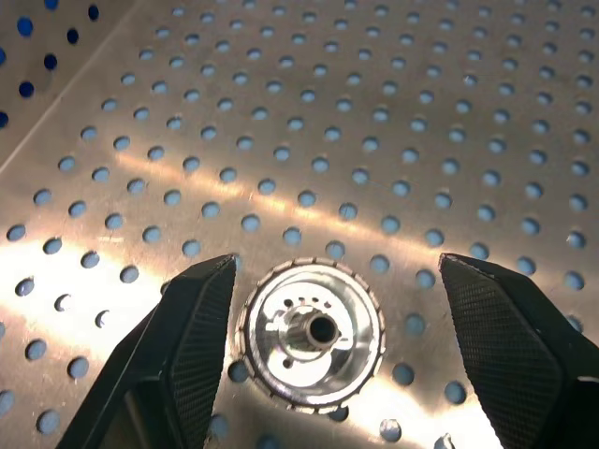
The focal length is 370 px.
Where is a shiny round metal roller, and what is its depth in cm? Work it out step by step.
Location: (314, 333)
Edge pixels: (262, 281), (363, 382)
Span in the image = sqrt((363 - 262)^2 + (382 - 281)^2) = 143 px
Physical span: about 4.4 cm
Distance from the camera = focal length * physical span / span in the image = 370 * 4.4 / 143 = 11.4 cm
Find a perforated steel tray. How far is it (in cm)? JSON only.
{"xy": [374, 140], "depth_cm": 15.1}
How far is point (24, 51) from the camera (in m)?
0.142
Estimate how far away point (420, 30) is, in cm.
17.8
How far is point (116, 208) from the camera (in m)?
0.139
